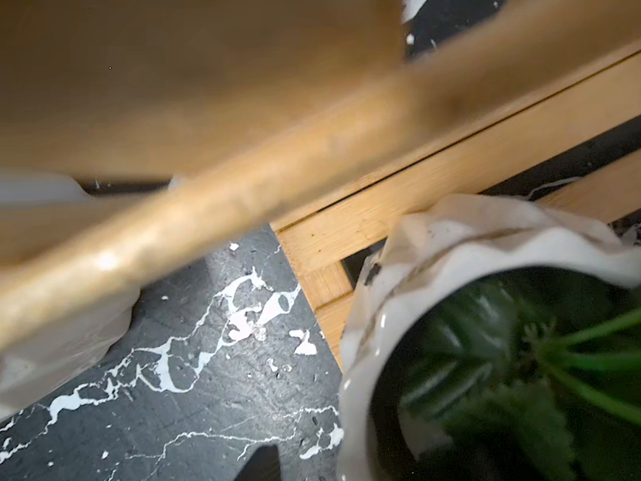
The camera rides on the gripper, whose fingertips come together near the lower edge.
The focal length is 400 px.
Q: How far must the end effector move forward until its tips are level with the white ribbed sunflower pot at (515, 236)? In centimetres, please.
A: Approximately 0.9 cm.
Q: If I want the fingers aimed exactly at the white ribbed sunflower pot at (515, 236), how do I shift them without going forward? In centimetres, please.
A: Right: 2.7 cm and up: 5.2 cm.
